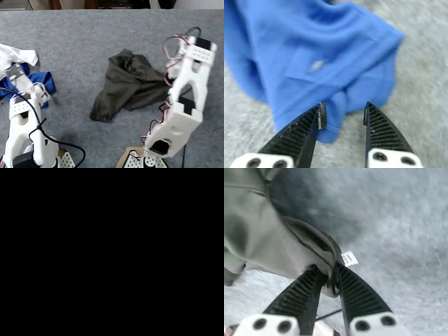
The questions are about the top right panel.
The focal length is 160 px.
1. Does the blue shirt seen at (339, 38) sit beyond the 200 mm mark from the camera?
no
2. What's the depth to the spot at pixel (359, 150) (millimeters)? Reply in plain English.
The spot at pixel (359, 150) sits about 145 mm away.
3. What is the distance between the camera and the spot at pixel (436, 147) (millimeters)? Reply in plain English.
About 153 mm.
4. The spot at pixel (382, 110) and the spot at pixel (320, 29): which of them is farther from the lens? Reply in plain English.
The spot at pixel (382, 110) sits farther back.
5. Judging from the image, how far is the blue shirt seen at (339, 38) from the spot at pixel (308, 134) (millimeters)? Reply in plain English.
69 mm or so.
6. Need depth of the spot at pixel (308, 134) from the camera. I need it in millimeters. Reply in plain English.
Somewhere near 95 mm.
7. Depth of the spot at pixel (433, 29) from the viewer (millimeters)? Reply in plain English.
154 mm or so.
